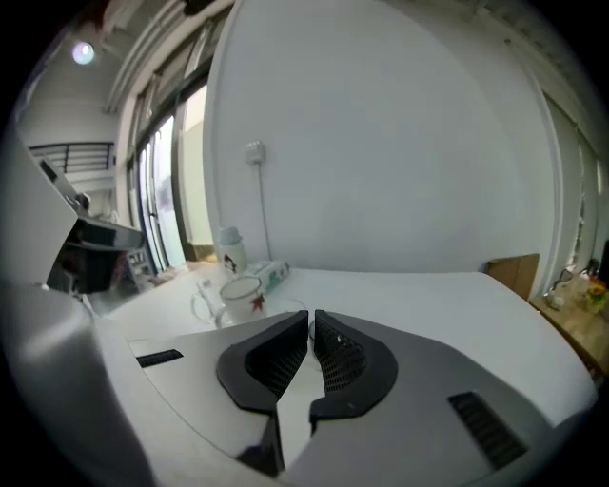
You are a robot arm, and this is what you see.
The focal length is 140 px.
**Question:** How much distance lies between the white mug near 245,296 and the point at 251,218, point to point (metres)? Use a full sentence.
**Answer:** From the white mug near 245,296 to the point at 251,218 it is 0.534 metres.

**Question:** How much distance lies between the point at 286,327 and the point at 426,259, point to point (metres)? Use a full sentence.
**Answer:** From the point at 286,327 to the point at 426,259 it is 0.639 metres.

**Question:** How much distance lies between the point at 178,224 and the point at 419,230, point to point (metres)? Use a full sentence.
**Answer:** From the point at 178,224 to the point at 419,230 it is 2.025 metres.

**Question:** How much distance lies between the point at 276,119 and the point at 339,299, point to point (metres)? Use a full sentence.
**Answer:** From the point at 276,119 to the point at 339,299 it is 0.733 metres.

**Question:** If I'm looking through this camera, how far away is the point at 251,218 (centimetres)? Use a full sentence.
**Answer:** The distance from the camera to the point at 251,218 is 67.0 centimetres.

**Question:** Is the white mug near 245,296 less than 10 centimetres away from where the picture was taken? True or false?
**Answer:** False.

